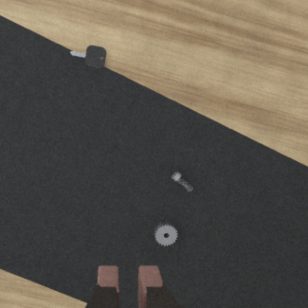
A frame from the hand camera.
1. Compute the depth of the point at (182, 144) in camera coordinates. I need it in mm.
423 millimeters
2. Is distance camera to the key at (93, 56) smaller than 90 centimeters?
Yes
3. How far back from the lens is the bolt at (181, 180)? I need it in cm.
42.1 centimeters
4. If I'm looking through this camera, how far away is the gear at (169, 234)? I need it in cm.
42.6 centimeters
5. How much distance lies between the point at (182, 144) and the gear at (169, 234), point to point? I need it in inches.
4.9 inches
